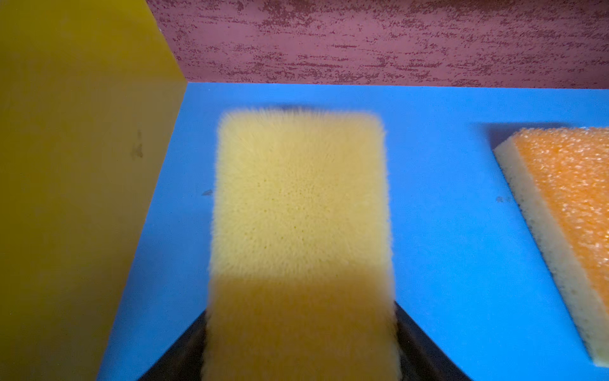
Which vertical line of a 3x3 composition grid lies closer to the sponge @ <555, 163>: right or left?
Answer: right
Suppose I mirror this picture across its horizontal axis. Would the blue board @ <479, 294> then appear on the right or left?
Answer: right
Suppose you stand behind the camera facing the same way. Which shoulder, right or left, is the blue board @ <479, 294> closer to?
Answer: right
